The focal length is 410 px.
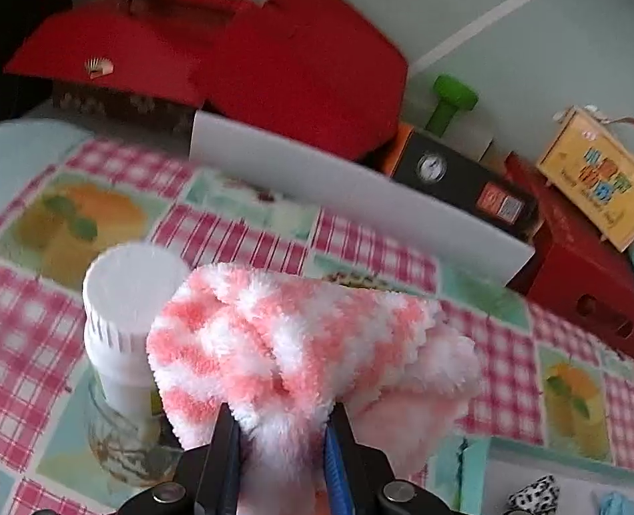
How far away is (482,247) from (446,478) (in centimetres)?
27.1

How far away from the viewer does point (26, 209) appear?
280 mm

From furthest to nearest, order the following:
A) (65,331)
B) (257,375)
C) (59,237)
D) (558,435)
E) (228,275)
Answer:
(558,435) > (59,237) > (65,331) > (228,275) > (257,375)

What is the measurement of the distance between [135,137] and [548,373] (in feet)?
1.94

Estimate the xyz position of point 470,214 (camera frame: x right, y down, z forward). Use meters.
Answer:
(0.170, -0.050, 0.430)

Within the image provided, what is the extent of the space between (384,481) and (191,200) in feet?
1.02

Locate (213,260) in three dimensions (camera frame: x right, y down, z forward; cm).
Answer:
(-8.0, 0.2, 31.1)

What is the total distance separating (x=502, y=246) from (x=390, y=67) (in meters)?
0.28

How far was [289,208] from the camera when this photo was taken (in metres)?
0.38

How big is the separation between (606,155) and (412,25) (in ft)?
1.18

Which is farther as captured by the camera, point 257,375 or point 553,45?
point 553,45

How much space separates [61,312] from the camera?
238mm

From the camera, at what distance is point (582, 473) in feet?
0.88

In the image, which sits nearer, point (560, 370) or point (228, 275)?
point (228, 275)

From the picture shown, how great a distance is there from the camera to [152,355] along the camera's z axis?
11.7cm

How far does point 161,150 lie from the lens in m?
0.52

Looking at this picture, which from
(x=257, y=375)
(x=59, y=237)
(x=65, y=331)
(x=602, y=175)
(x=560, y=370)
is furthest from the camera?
(x=602, y=175)

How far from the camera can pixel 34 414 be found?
0.19 metres

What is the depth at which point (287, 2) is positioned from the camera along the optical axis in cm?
43.9

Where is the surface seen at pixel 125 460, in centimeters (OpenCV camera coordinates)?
(-10.8, 11.4, 19.4)

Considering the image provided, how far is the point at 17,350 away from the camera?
0.21 meters

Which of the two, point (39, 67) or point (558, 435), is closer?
point (558, 435)

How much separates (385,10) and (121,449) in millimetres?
664
